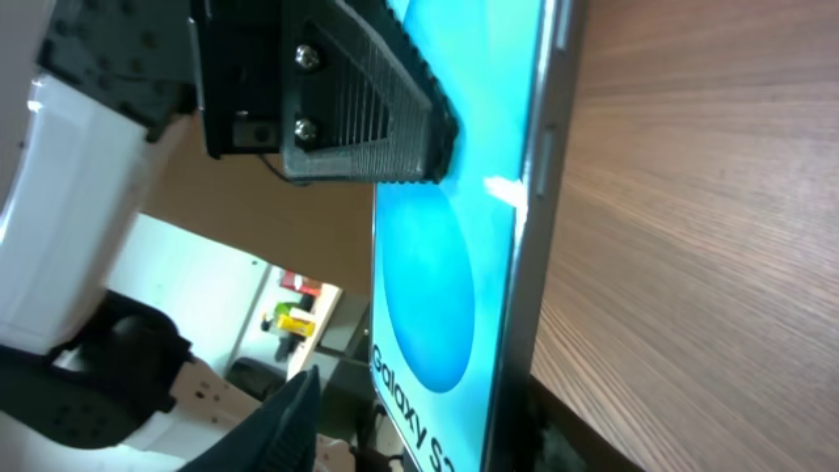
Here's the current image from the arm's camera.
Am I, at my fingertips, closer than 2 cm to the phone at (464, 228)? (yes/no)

No

